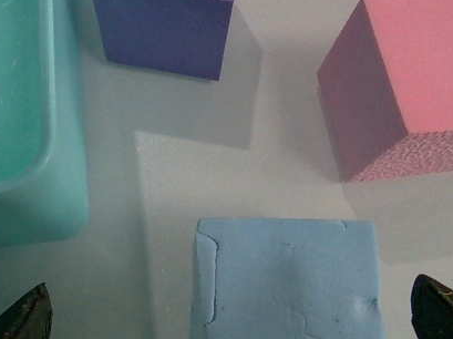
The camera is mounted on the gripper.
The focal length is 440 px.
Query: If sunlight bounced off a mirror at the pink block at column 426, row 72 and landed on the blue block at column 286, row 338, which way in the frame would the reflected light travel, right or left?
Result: left
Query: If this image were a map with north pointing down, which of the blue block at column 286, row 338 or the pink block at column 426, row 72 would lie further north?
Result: the blue block
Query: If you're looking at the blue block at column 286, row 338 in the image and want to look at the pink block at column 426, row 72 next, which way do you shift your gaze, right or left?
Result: right
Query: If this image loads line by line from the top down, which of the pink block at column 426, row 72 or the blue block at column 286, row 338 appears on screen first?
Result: the pink block
